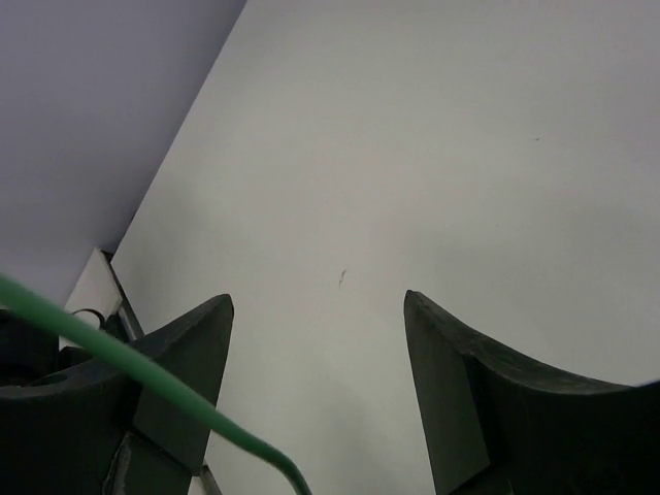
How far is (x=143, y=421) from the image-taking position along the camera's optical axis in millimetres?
80

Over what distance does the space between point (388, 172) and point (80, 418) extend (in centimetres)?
25.8

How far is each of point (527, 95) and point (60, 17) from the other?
59.8cm

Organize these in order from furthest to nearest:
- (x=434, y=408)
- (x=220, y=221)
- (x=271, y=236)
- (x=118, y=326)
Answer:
(x=118, y=326) → (x=220, y=221) → (x=271, y=236) → (x=434, y=408)

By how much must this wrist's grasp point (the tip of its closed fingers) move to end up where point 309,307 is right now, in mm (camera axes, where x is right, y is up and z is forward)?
(-11, -23, 153)

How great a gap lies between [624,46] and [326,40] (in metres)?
0.274

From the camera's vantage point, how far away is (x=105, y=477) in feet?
0.224

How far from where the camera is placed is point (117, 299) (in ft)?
1.761

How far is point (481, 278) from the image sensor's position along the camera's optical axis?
0.221 meters

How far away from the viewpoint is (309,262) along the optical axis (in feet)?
1.044

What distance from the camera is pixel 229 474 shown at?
301 millimetres

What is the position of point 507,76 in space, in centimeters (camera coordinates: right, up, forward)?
(10.9, 10.8, 25.1)

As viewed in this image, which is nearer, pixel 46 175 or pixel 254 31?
pixel 254 31

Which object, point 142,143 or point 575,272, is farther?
point 142,143

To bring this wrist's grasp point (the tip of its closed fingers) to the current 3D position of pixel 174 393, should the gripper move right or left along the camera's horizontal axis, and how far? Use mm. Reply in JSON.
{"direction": "left", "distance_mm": 31}

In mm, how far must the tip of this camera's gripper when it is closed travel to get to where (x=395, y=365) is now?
111

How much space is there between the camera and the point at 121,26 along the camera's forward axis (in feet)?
1.875

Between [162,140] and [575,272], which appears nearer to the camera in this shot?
[575,272]

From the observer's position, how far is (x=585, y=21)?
229 mm

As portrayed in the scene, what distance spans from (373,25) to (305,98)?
9.0 centimetres

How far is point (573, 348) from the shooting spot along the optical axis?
0.181 m

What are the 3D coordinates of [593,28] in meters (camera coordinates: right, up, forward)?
(0.146, 0.124, 0.224)

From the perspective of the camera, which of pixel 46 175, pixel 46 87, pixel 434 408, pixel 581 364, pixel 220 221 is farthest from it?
pixel 46 175

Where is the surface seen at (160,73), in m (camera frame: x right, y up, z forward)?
(-0.265, 0.272, 0.623)

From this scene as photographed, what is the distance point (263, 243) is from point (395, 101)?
0.164m

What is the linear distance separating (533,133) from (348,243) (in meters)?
0.137

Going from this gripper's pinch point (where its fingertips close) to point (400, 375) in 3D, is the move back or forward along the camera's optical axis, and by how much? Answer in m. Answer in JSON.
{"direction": "forward", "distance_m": 0.085}
